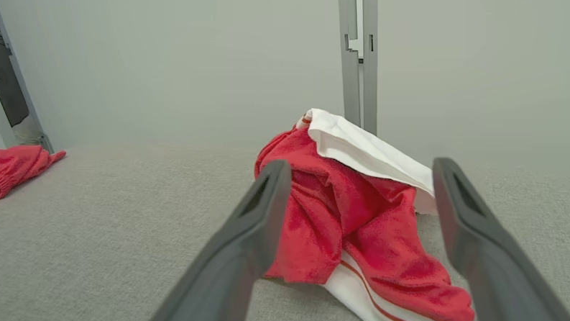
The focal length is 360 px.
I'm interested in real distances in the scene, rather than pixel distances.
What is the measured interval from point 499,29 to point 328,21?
0.35 metres

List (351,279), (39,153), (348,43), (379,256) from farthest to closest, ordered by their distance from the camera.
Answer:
(348,43) → (39,153) → (351,279) → (379,256)

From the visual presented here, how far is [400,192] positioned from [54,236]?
0.37m

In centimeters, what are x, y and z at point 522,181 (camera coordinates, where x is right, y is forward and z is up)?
(28.9, 39.3, -2.8)

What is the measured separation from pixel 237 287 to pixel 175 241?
31.6 centimetres

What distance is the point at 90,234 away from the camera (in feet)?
1.34

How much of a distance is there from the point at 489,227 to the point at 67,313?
13.59 inches

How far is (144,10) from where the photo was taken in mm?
912

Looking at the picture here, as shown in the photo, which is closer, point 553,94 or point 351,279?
point 351,279

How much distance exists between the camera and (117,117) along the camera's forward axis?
110.1cm

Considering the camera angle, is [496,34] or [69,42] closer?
[496,34]

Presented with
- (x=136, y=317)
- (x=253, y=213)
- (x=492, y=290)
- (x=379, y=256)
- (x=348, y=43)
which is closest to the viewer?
(x=492, y=290)

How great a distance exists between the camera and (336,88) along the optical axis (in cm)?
80.9

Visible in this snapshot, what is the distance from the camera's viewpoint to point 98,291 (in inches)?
13.12

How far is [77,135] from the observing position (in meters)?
1.20

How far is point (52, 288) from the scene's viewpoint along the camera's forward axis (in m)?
0.35

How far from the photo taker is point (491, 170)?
0.43m

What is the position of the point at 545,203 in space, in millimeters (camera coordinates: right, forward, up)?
(285, 348, -49)

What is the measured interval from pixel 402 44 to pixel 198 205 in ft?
1.76

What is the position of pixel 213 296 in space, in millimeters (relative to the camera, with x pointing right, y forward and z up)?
(-13, 71, -25)

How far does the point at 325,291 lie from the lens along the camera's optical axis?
28.6 cm

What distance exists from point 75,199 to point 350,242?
369mm

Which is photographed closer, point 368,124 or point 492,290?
point 492,290
